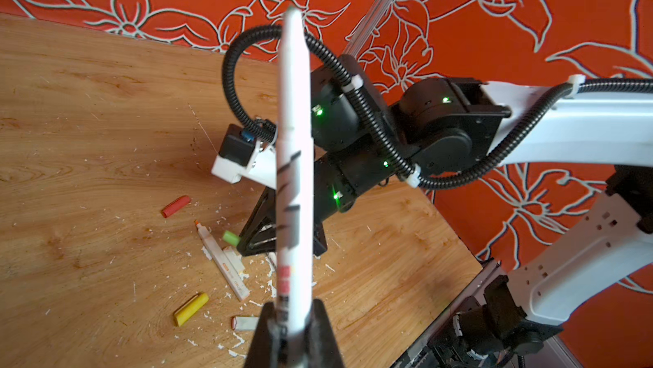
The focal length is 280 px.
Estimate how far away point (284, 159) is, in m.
0.075
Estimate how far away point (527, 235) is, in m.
0.672
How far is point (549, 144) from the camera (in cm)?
23.4
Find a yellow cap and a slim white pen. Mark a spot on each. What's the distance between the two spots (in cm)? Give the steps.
Yellow cap: pixel (195, 303), depth: about 32.4 cm
Slim white pen: pixel (293, 142), depth: about 7.5 cm
Difference across the image: about 19.7 cm
Depth difference = 32.4 - 7.5 = 24.9 cm
Distance = sqrt(difference across the image^2 + depth difference^2) = sqrt(19.7^2 + 24.9^2) = 31.8 cm
